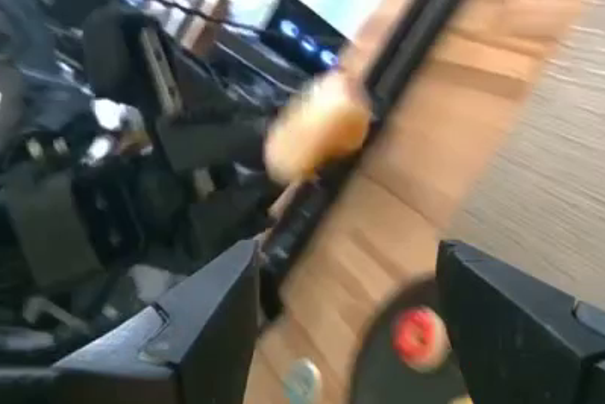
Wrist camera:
How far does the arm still need to advance before the fingertips are even with the black plate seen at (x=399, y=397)?
Approximately 241mm.

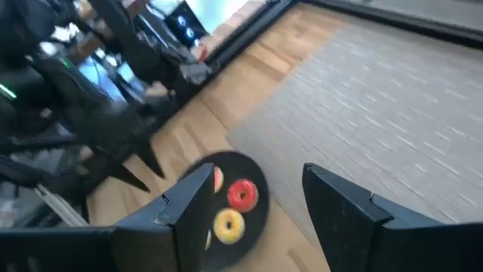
How far does the arm still need to advance before the fingertips are even with the black plate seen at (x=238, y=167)?
Approximately 283mm.

